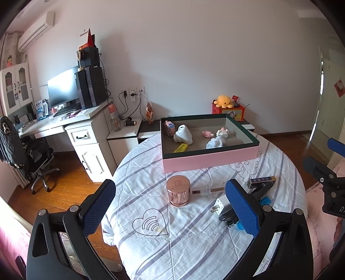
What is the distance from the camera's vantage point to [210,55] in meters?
1.152

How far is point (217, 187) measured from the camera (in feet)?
0.914

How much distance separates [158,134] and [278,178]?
442mm

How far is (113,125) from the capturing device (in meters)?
1.207

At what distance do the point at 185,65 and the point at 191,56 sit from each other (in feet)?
0.370

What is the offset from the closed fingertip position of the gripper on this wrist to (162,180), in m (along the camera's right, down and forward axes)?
(-0.017, 0.060, 0.184)

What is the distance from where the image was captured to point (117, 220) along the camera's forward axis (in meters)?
0.218

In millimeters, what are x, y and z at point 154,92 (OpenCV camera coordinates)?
(-159, -523, 1342)

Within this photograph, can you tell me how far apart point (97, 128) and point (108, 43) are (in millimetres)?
928

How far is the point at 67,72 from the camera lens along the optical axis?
97.1 cm

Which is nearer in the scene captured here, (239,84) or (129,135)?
(129,135)

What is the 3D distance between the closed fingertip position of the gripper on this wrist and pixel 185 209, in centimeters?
15.2

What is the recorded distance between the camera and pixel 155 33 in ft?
3.318

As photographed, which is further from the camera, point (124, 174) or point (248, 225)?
point (124, 174)

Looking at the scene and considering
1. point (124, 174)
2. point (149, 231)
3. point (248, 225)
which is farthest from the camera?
point (124, 174)

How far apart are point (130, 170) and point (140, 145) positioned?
133 millimetres

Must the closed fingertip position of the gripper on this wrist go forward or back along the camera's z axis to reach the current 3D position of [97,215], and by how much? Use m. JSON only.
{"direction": "back", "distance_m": 0.060}

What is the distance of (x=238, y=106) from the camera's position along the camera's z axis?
51.51 inches

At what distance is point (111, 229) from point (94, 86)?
1.154 metres

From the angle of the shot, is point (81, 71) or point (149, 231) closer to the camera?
point (149, 231)

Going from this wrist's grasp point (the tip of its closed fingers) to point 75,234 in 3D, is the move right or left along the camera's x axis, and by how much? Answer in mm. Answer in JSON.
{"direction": "left", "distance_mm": 47}

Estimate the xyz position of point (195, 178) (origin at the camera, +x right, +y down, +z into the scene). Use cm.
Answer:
(6.3, 9.0, 31.1)

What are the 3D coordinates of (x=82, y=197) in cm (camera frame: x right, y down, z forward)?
(-87.7, 56.7, 104.7)

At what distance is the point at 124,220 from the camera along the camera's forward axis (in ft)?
0.724

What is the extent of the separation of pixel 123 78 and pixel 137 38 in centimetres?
46.5

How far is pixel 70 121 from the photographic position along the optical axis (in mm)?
864

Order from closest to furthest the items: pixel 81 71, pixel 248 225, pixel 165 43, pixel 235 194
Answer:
pixel 248 225 < pixel 235 194 < pixel 81 71 < pixel 165 43
